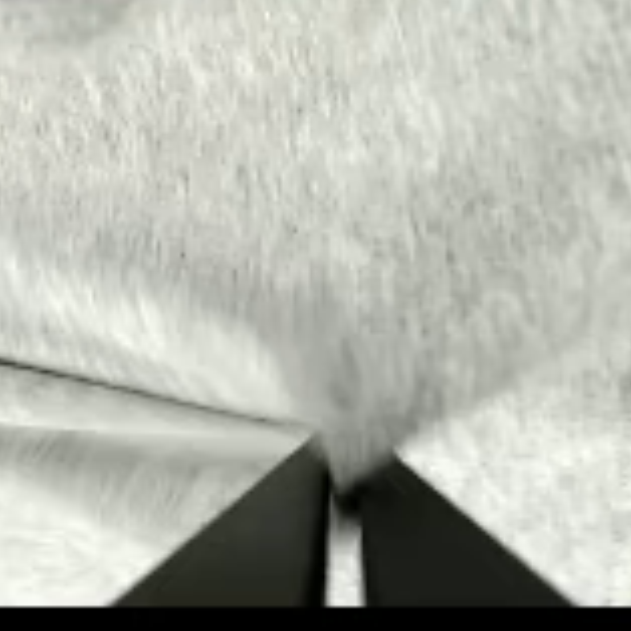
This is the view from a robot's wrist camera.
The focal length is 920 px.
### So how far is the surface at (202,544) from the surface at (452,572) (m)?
0.032 m

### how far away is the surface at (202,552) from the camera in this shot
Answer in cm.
11.7 cm

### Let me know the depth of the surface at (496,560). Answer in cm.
11.4 cm

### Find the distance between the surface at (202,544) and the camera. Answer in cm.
11.9 cm

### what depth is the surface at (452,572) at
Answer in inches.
4.3 in

